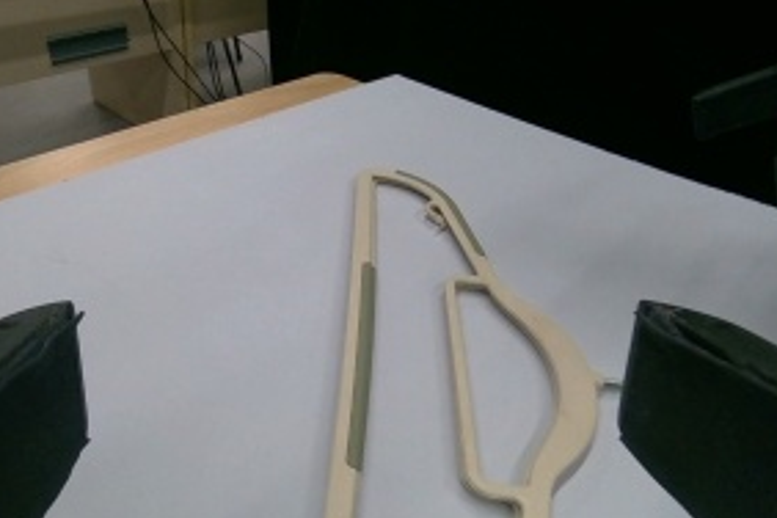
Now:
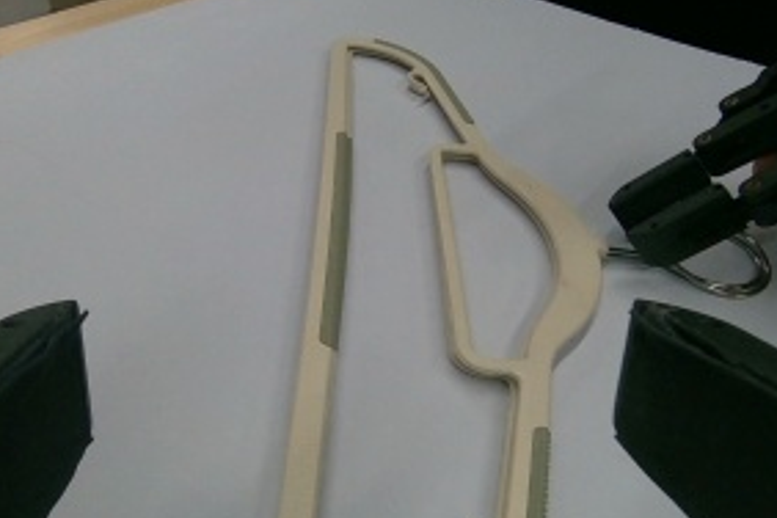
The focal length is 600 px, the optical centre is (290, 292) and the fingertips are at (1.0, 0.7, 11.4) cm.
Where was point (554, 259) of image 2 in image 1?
[555, 389]
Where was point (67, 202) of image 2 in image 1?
[122, 321]
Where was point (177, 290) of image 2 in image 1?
[218, 408]
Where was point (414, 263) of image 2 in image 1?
[430, 389]
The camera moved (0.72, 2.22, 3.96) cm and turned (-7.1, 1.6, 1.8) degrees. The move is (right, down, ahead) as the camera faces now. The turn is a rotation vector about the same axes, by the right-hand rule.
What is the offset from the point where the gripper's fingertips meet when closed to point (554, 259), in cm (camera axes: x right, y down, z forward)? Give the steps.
In image 1: (555, 389)
Lens distortion: small
Without the rotation = (555, 389) rotated by (7.1, -1.6, -1.8) degrees = (534, 305)
Parallax in y = 305 - 259 = 46 px
Pixels from centre = 305 - 292 = 13 px
Depth = (focal length × move down - pixels from centre × move ahead) / parallax = (600 × 2.22 - 13 × 3.96) / 46 = (1332 - 51.48) / 46 = 1280.52 / 46 = 27.8 cm
Right of the camera = (x - centre x) × depth / focal length = (554 - 290) × 27.8 / 600 = 12.2 cm
Down from the camera = (y - centre y) × depth / focal length = (259 - 292) × 27.8 / 600 = -1.5 cm
From the fingertips = (right, down, depth) - fingertips = (12.2, -1.5, 27.8) - (1.0, 0.7, 11.4) = (11.2, -2.2, 16.4) cm
Between the fingers? no
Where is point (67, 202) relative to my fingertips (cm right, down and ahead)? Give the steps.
In image 1: (122, 321)
Lens distortion: small
Without the rotation = (122, 321) rotated by (7.1, -1.6, -1.8) degrees = (103, 252)
Parallax in y = 252 - 202 = 50 px
Pixels from centre = 252 - 292 = -40 px
Depth = (focal length × move down - pixels from centre × move ahead) / parallax = (600 × 2.22 - (-40) × 3.96) / 50 = (1332 - (-158.4)) / 50 = 1490.4 / 50 = 29.8 cm
Right of the camera = (x - centre x) × depth / focal length = (67 - 290) × 29.8 / 600 = -11.1 cm
Down from the camera = (y - centre y) × depth / focal length = (202 - 292) × 29.8 / 600 = -4.5 cm
From the fingertips = (right, down, depth) - fingertips = (-11.1, -4.5, 29.8) - (1.0, 0.7, 11.4) = (-12.1, -5.2, 18.4) cm
Between the fingers? no
